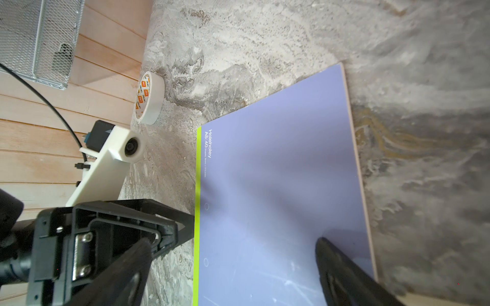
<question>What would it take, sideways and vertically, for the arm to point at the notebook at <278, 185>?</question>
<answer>Right by 3.1 cm, up by 1.0 cm</answer>
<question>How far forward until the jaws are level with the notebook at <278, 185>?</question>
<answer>Approximately 4.1 cm</answer>
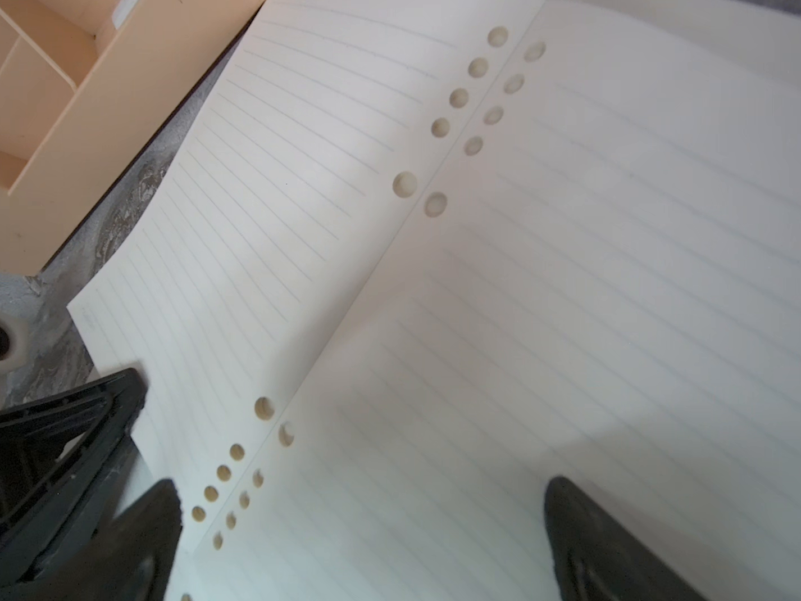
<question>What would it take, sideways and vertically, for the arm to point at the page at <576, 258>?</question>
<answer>Right by 5.8 cm, up by 4.8 cm</answer>
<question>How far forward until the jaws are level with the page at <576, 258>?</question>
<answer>Approximately 3.5 cm</answer>
